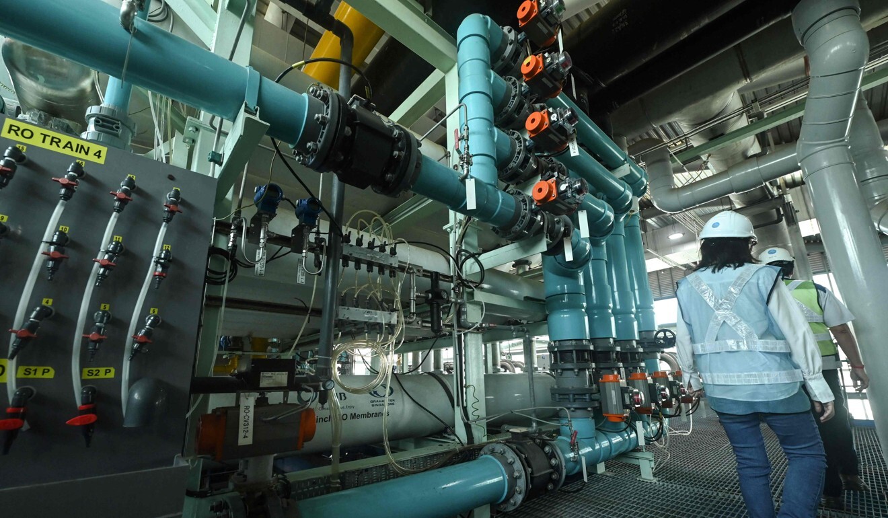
need width of the vertical pipe seen at (334, 235)
Answer: ~0.2 ft
How long is the black pipe fitting seen at (29, 329)?
Answer: ~0.5 ft
Estimate depth: the horizontal pipe seen at (716, 181).
Answer: ~16.2 ft
The black cable seen at (427, 410) or the vertical pipe seen at (334, 235), farther from camera?
Answer: the black cable
